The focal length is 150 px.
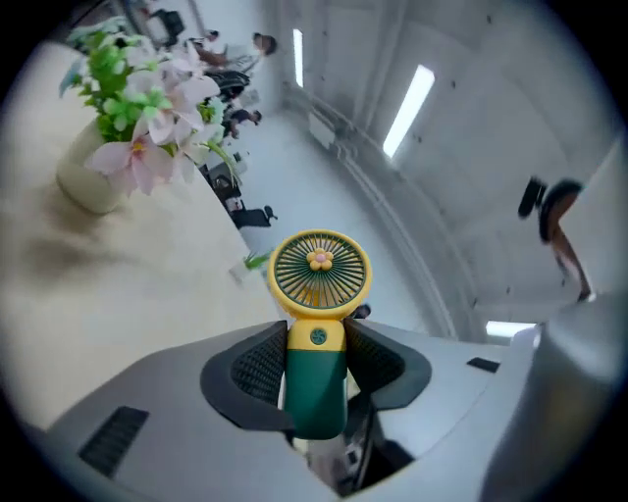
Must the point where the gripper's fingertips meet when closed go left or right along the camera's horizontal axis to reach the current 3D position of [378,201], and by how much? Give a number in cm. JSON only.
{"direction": "right", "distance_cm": 125.3}

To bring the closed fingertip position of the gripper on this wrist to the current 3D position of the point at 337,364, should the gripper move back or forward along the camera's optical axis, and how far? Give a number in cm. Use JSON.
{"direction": "back", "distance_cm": 3.2}

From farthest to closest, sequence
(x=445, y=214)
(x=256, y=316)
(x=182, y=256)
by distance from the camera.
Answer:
(x=445, y=214), (x=256, y=316), (x=182, y=256)

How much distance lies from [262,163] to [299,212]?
1669 mm

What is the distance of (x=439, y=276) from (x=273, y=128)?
18.805 feet

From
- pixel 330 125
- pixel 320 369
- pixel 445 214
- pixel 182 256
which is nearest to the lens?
pixel 320 369

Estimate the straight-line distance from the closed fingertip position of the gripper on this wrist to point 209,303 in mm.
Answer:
254

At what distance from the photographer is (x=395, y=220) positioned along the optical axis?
2535 mm

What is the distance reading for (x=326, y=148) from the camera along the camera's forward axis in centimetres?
335.7

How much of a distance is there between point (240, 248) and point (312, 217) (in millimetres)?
2510

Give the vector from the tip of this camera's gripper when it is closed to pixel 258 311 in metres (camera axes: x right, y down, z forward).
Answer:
(-0.191, 0.151, 0.350)

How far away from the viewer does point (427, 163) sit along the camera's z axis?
6.888 feet

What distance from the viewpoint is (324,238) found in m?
0.111

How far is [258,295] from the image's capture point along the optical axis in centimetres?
54.4

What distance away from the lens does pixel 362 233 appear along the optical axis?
3.071 metres

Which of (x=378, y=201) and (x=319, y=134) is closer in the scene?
(x=378, y=201)

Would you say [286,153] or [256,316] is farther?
[286,153]

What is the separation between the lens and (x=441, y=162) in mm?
1866

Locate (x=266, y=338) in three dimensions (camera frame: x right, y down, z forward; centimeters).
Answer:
(-2.4, 4.6, 6.8)

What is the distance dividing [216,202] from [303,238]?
689mm

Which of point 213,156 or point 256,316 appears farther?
point 213,156

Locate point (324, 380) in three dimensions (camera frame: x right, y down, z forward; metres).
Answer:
(0.007, 0.079, 0.073)

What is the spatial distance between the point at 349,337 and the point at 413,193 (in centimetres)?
329.4

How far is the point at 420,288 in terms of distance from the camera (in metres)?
2.891

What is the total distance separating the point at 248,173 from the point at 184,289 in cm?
376.7

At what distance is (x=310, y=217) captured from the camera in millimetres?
3032

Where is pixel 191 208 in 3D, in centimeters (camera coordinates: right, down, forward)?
(-34.3, -11.8, 34.4)
